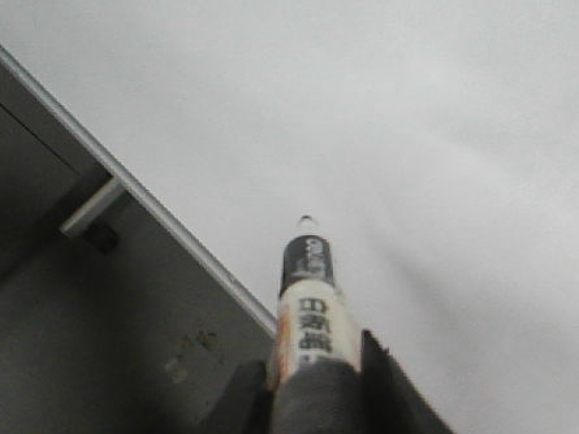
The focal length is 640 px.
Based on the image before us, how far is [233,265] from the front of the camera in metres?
0.447

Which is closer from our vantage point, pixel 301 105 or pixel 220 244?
pixel 301 105

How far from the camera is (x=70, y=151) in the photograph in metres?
1.168

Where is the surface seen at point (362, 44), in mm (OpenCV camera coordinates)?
(32, -76, 285)

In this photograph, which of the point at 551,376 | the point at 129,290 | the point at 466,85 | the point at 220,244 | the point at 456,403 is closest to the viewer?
the point at 466,85

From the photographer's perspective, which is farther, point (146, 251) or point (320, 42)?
point (146, 251)

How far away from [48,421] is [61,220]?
14.87 inches

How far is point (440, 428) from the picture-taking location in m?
0.084

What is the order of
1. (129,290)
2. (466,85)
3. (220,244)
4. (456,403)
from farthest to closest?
(129,290) → (220,244) → (456,403) → (466,85)

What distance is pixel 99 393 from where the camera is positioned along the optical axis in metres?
1.175

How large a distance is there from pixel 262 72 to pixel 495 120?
0.455ft

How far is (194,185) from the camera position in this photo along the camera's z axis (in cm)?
44.3

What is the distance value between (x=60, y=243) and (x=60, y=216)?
0.066 meters

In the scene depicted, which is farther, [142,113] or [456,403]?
[142,113]

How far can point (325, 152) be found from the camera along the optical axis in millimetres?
330

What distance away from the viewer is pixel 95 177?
1255 millimetres

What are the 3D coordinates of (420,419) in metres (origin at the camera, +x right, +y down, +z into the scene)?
(0.018, 0.027, 0.085)

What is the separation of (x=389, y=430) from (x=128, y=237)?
4.121 ft

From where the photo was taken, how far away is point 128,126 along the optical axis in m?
0.480

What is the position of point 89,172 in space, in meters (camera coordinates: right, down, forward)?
(-0.380, -0.085, 1.235)

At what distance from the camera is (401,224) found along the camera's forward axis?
12.19 inches

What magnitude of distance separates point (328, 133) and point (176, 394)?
3.026ft

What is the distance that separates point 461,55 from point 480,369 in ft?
0.491
